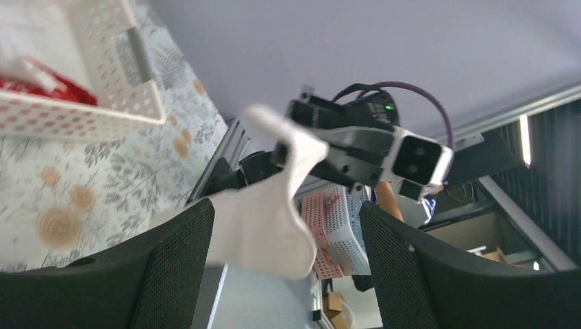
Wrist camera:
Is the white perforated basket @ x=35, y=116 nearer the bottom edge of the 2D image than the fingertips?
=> No
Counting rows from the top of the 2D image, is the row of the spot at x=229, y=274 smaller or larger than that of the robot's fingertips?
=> Larger
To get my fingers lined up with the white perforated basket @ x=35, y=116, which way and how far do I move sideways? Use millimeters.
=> 222 millimeters to the left
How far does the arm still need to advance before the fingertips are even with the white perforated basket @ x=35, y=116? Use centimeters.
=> Around 11.5 centimeters
